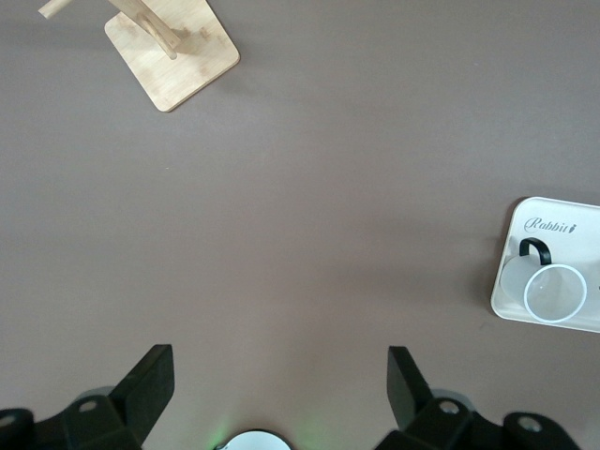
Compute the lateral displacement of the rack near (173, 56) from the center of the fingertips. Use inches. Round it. Estimate: 6in left.
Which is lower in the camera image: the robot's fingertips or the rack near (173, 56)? In the camera image, the robot's fingertips appear lower than the rack near (173, 56).
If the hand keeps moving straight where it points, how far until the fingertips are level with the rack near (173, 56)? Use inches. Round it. It's 12in.
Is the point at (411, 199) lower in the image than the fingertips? No.
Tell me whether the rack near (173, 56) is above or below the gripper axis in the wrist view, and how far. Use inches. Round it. Should be 10in up.
